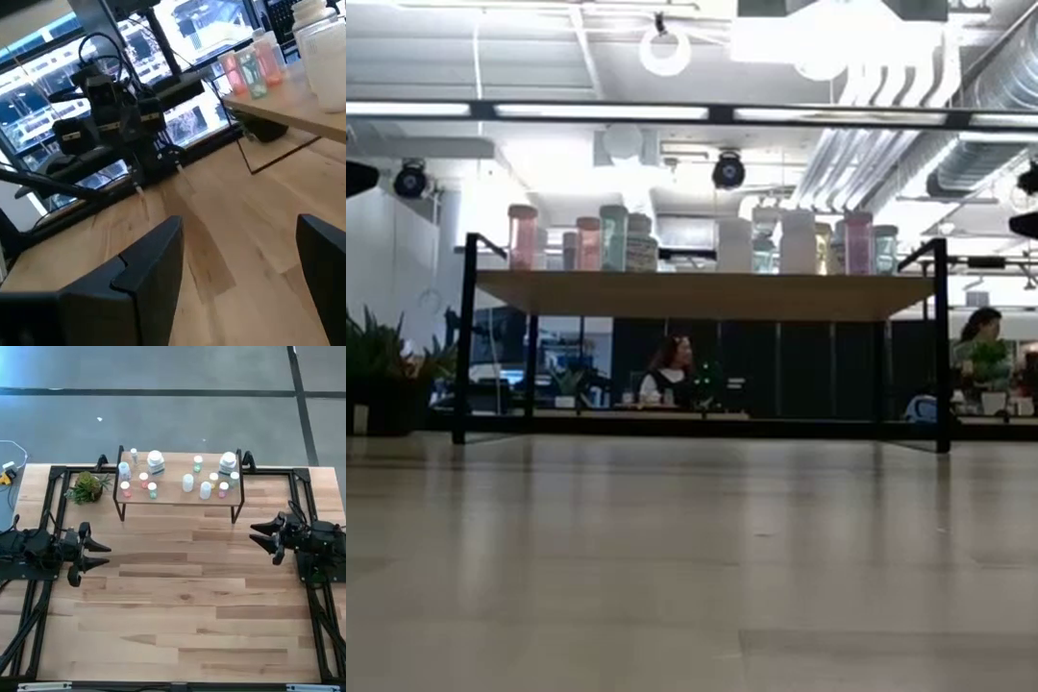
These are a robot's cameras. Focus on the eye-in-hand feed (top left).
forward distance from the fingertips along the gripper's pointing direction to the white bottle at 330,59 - 144 mm
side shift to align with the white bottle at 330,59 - Right by 72 mm
